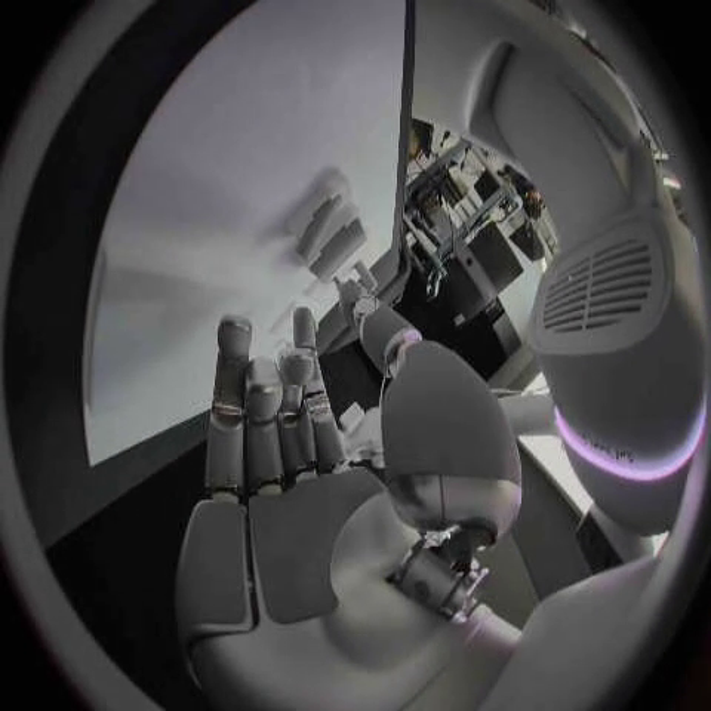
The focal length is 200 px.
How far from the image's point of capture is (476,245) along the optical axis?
1002 mm

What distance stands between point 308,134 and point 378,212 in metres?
0.160

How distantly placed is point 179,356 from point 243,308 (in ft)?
0.238

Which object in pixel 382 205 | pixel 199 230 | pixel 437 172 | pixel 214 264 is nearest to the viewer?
pixel 199 230

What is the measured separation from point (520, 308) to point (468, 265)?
2344 mm

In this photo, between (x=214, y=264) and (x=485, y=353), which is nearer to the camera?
(x=214, y=264)

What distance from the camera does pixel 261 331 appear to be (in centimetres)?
24.2

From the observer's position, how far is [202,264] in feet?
0.341

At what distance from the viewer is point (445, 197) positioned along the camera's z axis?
3.388 ft

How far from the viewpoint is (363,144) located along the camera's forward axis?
0.121 meters

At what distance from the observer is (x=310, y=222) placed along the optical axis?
149 millimetres

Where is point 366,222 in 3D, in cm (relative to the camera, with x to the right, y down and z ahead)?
(2.0, -13.3, 22.9)

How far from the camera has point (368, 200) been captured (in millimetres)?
192

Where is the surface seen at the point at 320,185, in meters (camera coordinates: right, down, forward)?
(-0.023, -0.104, 0.131)

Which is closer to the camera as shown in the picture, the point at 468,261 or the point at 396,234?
the point at 396,234

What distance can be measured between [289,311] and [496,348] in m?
3.278

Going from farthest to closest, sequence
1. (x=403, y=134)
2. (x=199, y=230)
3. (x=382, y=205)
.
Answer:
(x=382, y=205) → (x=403, y=134) → (x=199, y=230)

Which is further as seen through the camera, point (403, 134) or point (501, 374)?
point (501, 374)

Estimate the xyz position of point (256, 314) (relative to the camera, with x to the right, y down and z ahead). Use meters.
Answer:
(-0.104, -0.036, 0.205)

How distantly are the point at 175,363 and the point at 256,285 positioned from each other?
0.327 ft

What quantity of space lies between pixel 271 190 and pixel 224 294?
79 millimetres

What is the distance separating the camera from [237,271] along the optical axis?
137 mm

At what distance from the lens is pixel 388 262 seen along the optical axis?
49.3 cm
